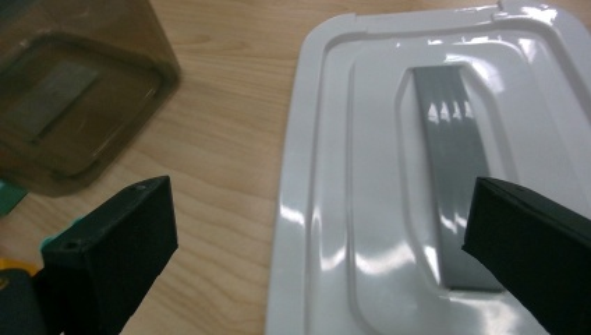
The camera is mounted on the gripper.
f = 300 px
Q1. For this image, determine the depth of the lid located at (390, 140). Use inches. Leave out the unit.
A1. 6.5

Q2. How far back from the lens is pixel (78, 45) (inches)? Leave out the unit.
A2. 10.6

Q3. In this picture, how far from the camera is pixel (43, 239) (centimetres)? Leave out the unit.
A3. 17.7

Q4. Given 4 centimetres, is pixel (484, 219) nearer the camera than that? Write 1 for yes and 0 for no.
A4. 0

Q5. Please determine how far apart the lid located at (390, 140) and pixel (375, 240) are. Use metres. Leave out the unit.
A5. 0.057

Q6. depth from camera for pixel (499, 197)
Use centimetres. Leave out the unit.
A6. 7.6

